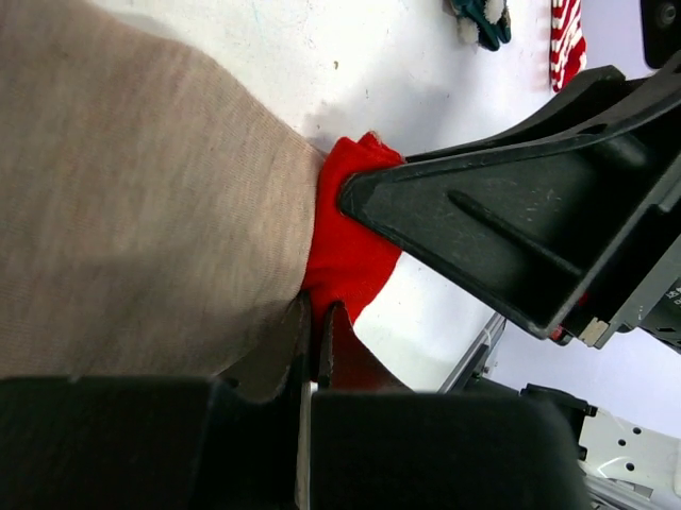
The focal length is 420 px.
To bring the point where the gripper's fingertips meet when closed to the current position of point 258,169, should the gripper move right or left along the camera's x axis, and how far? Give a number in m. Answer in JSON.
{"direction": "left", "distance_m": 0.017}

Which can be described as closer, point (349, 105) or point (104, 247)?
point (104, 247)

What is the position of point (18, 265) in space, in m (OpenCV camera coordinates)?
(-0.059, 0.001, 0.076)

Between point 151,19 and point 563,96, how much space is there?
15.5 centimetres

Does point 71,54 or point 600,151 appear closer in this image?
point 71,54

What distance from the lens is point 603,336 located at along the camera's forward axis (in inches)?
5.26

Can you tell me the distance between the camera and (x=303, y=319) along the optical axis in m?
0.119

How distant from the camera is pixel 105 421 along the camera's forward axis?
0.107 feet

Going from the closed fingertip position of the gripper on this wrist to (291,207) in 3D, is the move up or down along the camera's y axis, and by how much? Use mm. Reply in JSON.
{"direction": "up", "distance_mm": 34}

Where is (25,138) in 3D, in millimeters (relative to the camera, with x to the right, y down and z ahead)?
(-56, -21, 74)

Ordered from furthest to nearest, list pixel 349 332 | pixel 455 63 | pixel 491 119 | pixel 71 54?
pixel 491 119 > pixel 455 63 > pixel 349 332 > pixel 71 54

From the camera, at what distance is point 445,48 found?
0.740 feet

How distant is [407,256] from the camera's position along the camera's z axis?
26.0cm

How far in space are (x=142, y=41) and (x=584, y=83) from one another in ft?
0.527

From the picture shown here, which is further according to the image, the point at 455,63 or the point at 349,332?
the point at 455,63

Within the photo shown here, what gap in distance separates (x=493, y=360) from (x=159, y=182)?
716mm

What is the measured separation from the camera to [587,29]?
60.7 centimetres

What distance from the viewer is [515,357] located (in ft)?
2.575

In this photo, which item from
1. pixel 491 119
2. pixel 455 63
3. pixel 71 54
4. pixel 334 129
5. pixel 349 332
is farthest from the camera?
pixel 491 119

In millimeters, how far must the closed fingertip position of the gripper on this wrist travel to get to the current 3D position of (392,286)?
108

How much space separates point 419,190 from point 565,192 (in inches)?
1.87

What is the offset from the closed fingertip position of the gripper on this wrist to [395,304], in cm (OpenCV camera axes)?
(4.1, 1.2, 11.4)

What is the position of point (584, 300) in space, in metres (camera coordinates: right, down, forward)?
(0.084, 0.014, 0.140)

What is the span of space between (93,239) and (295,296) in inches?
2.71

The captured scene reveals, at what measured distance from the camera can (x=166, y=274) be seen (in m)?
0.103

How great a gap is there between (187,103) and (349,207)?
0.058m

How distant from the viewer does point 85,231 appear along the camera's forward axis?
0.085 m
